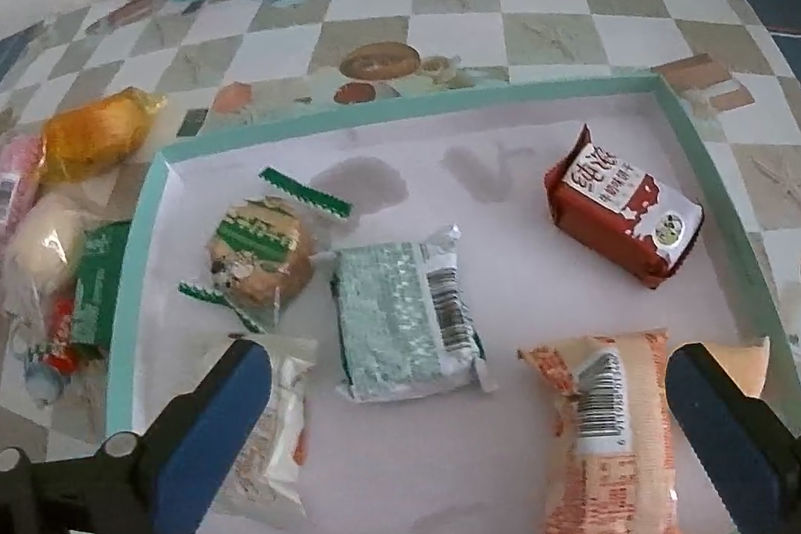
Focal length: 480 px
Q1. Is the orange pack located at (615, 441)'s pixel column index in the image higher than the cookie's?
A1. yes

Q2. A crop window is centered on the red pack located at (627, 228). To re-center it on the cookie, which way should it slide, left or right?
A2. left

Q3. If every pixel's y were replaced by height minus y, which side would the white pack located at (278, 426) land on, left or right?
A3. left

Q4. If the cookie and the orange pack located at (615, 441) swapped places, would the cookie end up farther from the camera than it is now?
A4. no

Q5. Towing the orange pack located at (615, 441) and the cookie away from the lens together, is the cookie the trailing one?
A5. no

